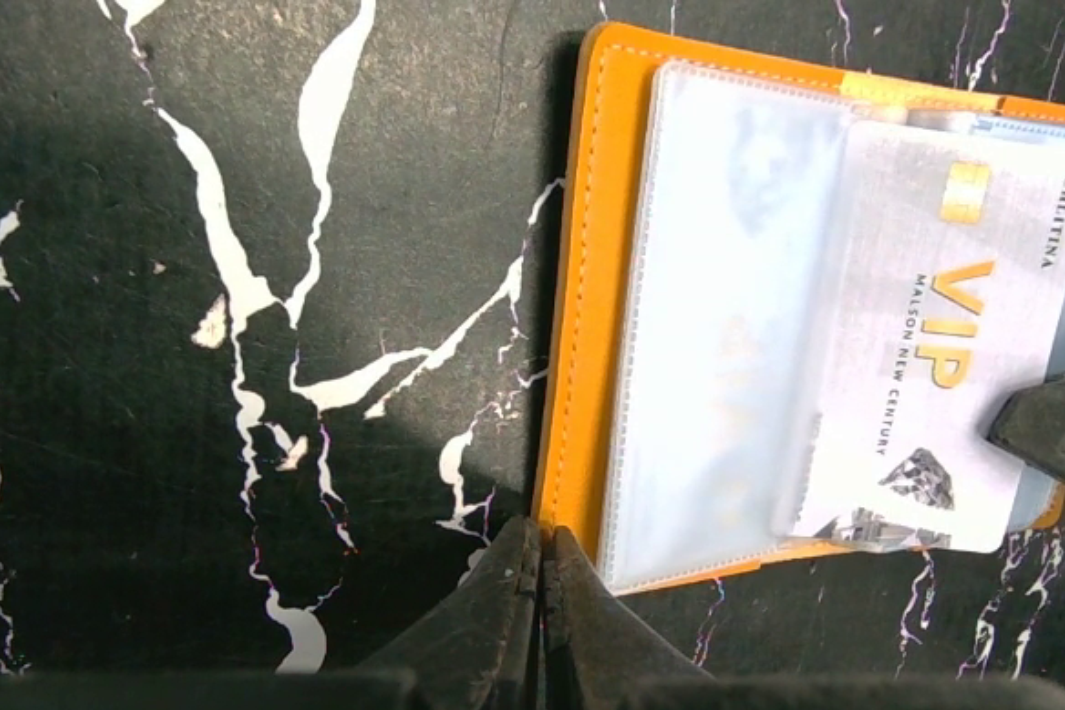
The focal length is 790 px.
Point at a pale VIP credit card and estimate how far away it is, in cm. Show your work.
Pixel: (971, 205)
Edge pixels: (908, 546), (980, 136)
Size in pixels = sqrt((980 - 908)**2 + (546 - 136)**2) = 416 px
Actual size ~ 8.8 cm
Distance from the camera = focal length * actual size / size in pixels = 790 * 8.8 / 416 = 16.7 cm
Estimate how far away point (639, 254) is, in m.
0.134
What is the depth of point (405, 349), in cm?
12.9
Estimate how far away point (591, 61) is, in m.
0.123
